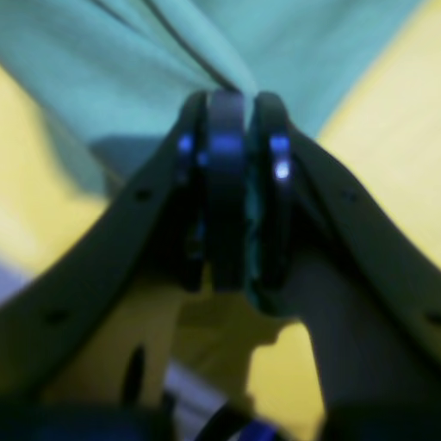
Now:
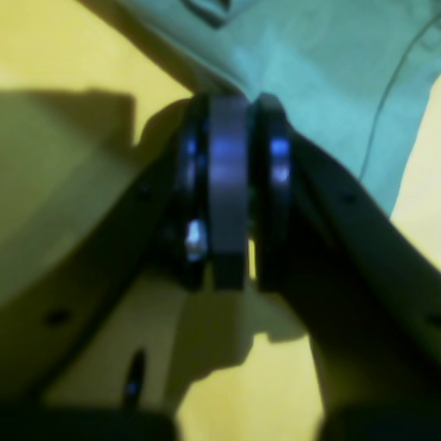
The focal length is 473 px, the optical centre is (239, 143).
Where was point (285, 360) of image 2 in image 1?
hidden
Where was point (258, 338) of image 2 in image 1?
hidden
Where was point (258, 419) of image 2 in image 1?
hidden
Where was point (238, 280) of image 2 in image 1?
on the gripper
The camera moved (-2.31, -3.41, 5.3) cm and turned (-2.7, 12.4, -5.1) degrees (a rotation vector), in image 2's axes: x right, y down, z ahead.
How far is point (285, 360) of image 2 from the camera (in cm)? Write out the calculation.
In image 1: hidden, so can't triangulate
Depth ≈ 18.1 cm
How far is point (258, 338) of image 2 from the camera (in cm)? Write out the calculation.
In image 1: hidden, so can't triangulate
Depth ≈ 17.1 cm
